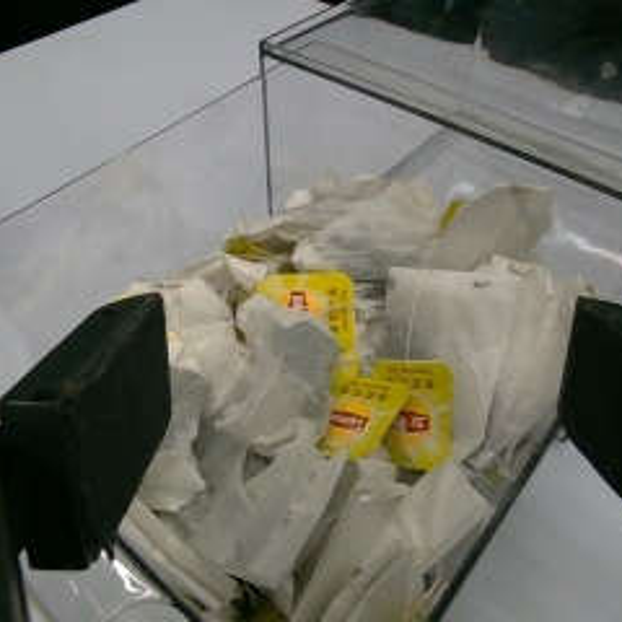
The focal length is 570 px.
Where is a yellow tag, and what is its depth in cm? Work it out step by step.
Position in the image: (421, 434)
Endpoints: (413, 361), (413, 467)
Size in pixels = 467 - 361 = 106 px
Real size ≈ 3.2 cm
Depth = focal length · real size / size in pixels = 570 · 3.2 / 106 = 17.2 cm
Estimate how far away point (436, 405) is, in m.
0.169
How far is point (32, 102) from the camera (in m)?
0.387
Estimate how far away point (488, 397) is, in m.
0.164
